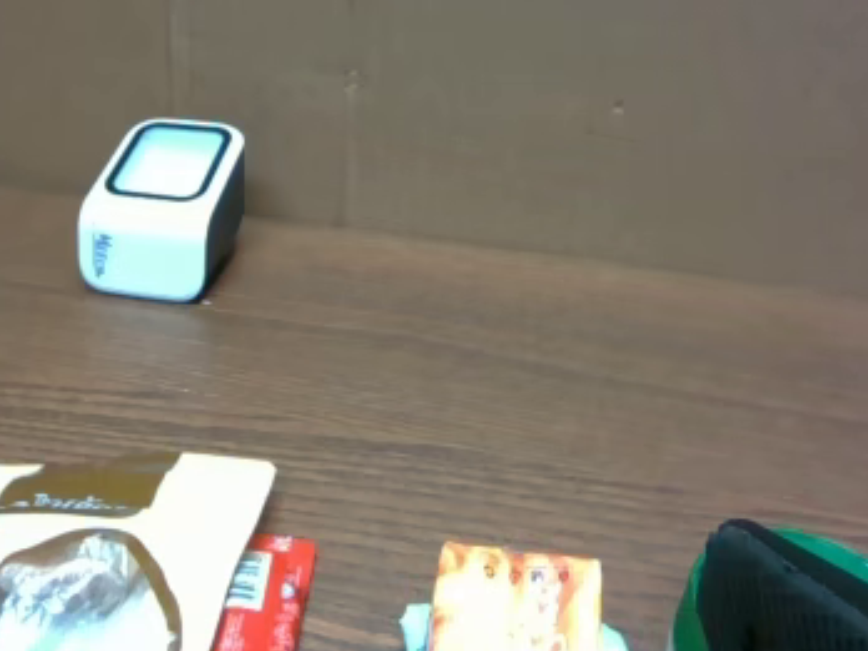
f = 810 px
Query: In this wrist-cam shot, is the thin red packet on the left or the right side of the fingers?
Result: In this image, the thin red packet sits on the gripper's left.
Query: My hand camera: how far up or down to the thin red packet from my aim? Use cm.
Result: The end-effector-frame vertical offset from the gripper line to the thin red packet comes out to 17.0 centimeters down.
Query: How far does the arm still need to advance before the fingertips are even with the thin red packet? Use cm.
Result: The forward distance from the fingertips along the tool axis to the thin red packet is 13.8 centimeters.
